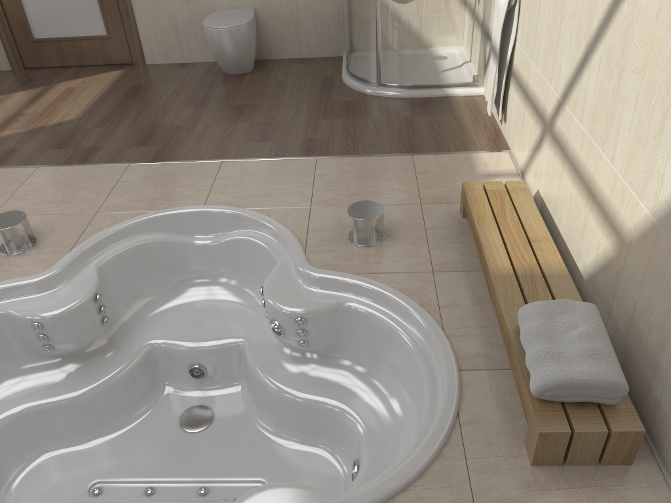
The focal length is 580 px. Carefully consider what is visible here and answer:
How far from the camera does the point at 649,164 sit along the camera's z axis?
1.55 m

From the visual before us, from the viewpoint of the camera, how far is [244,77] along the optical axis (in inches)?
163

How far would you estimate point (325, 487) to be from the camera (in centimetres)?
220

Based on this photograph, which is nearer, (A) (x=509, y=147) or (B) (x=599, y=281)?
(B) (x=599, y=281)

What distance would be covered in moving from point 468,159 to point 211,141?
1.43 meters

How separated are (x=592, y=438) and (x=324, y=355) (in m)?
1.13

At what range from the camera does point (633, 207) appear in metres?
1.65

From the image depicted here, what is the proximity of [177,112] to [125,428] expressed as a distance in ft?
6.61

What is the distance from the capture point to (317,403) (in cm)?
224

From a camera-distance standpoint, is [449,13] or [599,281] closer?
[599,281]

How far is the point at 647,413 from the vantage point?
160 cm

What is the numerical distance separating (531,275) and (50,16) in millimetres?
4113

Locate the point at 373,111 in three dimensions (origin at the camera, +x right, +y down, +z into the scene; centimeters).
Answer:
(23, -85, 352)

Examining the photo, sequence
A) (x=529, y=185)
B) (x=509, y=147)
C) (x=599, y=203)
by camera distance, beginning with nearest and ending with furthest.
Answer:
(x=599, y=203) < (x=529, y=185) < (x=509, y=147)

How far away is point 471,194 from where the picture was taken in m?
2.39

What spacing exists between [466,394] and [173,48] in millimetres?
3718

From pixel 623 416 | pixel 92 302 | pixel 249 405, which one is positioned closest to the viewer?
pixel 623 416

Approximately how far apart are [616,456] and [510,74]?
2.07m

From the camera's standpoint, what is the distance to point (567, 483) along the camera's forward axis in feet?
4.85

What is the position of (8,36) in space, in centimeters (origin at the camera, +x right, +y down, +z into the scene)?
(-247, -163, 440)

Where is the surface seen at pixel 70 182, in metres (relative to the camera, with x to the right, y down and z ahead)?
(-1.35, -0.35, 2.96)

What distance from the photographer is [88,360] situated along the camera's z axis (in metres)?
2.44

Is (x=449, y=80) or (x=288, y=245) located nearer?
(x=288, y=245)
